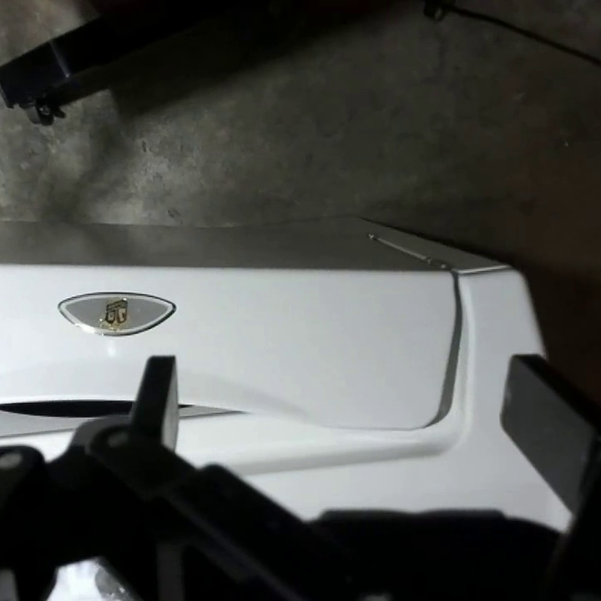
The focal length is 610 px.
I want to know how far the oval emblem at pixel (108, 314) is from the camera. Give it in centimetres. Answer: approx. 50.3cm
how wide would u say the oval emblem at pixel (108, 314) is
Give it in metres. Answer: approx. 0.034m
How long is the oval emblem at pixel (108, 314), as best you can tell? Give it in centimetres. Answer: approx. 9.0cm
